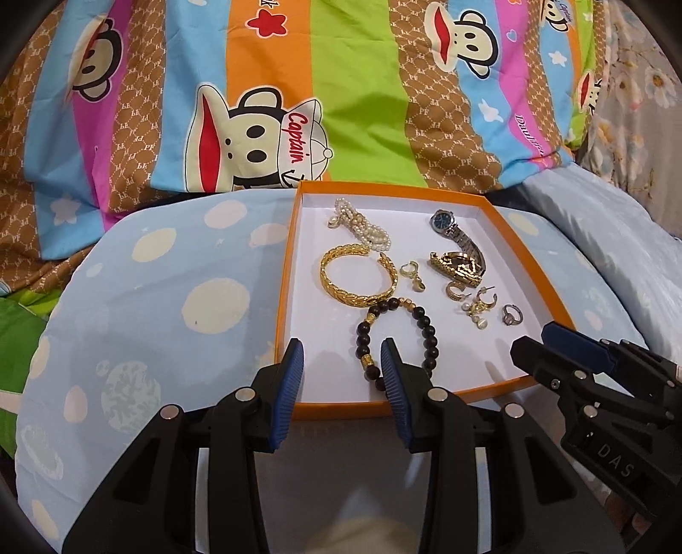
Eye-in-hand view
Tell me the distance from the viewpoint to the spot at pixel (146,310). Give it in cm. Just the number.
16

the pale blue spotted pillow at (162,298) or the spot at pixel (438,147) nearer to camera
pale blue spotted pillow at (162,298)

Work out which of the spot at pixel (143,149) and the spot at pixel (134,292) is closer to the camera.
spot at pixel (134,292)

Looking at this photo, what's the depth of the spot at pixel (225,100)? Give it in cm. Just the number.
27

Depth estimate for the spot at pixel (244,337), please. Give it in cm. Just the number.
15

what is distance of the spot at pixel (137,237) to the camera
Give it in cm. Just the number.
22

